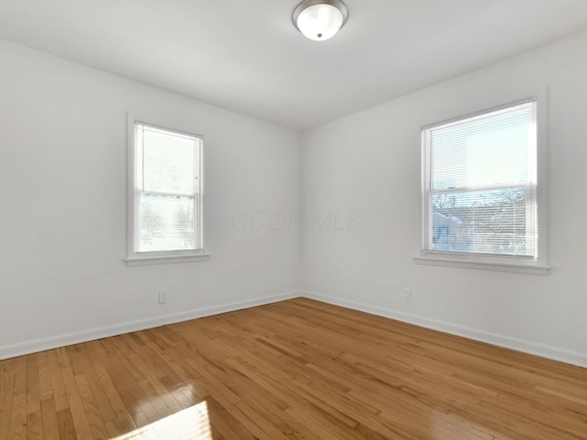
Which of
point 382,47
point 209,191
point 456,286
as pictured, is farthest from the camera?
point 209,191

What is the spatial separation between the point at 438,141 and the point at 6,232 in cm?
437

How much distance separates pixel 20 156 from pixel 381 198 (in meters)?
3.79

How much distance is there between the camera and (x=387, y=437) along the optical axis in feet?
5.31

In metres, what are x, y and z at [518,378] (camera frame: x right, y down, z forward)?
(1.70, 1.20, 2.24)

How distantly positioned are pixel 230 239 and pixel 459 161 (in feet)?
9.75

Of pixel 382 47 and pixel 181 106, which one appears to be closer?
pixel 382 47

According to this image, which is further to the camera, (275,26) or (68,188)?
(68,188)

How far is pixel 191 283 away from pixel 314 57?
9.59ft

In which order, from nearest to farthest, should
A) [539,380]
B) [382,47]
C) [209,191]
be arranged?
[539,380], [382,47], [209,191]

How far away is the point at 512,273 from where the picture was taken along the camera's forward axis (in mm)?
2809

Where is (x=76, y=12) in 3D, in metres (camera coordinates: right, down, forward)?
(-1.65, -1.58, 2.30)

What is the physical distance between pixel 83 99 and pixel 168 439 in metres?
3.11

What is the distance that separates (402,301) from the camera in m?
3.66

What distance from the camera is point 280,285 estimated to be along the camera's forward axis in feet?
15.5

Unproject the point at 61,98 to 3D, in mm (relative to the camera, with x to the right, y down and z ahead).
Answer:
(-2229, -1169, 2892)

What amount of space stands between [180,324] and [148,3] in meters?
3.13

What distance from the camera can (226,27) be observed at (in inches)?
95.7

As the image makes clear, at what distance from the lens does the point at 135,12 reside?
228cm

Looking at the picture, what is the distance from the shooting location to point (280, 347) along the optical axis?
2847 mm

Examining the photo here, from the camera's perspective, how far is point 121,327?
3198 millimetres

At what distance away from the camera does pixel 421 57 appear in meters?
2.84
